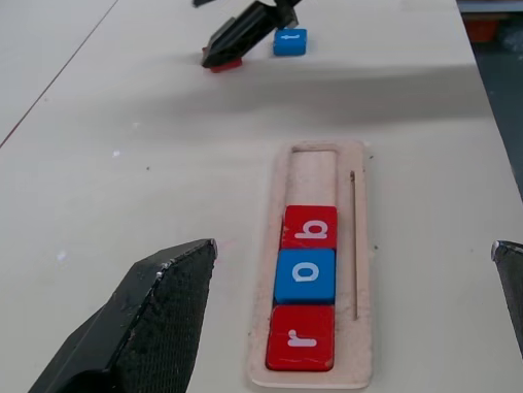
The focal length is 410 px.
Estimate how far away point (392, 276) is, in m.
0.216
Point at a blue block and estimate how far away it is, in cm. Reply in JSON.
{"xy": [305, 279], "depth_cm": 21.0}
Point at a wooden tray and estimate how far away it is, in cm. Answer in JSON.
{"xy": [314, 172], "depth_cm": 26.5}
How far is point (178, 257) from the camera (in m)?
0.082
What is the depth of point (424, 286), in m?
0.212
